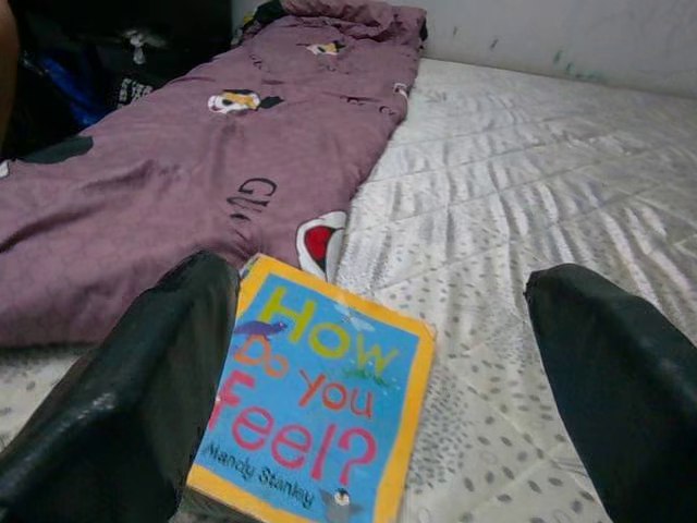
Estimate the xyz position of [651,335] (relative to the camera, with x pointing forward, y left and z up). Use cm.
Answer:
(6.7, -4.6, -1.2)

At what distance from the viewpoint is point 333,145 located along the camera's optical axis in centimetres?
60.3

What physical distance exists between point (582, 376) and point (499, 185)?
60.0 centimetres

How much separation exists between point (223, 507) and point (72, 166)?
443 mm

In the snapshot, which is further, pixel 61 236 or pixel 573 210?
pixel 573 210

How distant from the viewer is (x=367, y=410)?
0.295 metres

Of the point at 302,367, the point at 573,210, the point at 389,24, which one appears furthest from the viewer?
the point at 389,24

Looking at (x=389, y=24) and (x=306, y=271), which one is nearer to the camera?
(x=306, y=271)

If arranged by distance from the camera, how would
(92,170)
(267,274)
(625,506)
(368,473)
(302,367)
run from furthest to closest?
1. (92,170)
2. (267,274)
3. (302,367)
4. (368,473)
5. (625,506)

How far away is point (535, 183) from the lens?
26.07 inches

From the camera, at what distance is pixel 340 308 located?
0.359m

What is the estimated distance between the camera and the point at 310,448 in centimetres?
26.4

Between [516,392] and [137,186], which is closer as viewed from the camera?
[516,392]

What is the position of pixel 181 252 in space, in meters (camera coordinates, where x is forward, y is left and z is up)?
(0.342, 0.132, 0.004)

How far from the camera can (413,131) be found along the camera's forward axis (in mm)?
792

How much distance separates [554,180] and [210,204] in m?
0.528

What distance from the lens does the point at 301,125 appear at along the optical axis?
0.673 m

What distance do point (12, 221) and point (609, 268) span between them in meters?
0.566

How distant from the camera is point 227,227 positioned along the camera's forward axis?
0.380 m

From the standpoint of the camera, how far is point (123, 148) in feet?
1.831

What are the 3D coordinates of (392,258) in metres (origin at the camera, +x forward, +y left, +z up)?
(0.467, -0.044, -0.001)

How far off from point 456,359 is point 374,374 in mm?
81

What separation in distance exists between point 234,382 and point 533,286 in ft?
0.749
